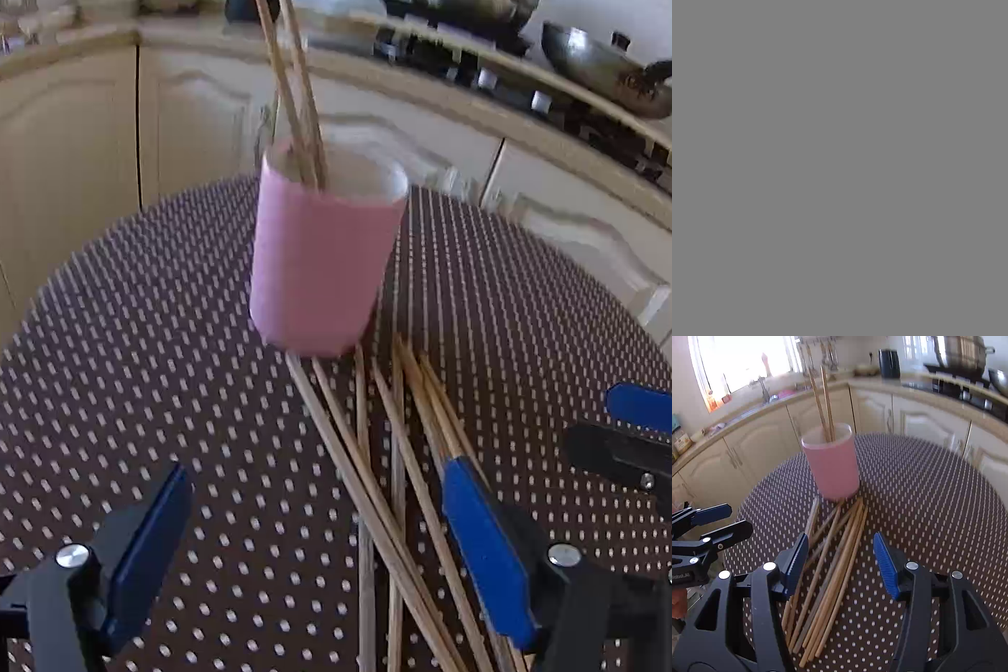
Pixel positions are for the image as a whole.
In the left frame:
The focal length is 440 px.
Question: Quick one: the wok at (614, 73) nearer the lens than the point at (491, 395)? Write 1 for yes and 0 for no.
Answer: 0

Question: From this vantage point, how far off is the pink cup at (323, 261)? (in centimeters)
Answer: ~22.5 cm

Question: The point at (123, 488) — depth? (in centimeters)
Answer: ~19.0 cm

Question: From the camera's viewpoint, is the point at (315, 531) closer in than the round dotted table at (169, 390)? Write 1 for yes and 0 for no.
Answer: 1

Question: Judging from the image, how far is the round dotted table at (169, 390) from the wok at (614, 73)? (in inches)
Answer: ~31.7 in

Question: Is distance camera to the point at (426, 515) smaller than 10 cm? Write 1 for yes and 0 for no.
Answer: 0

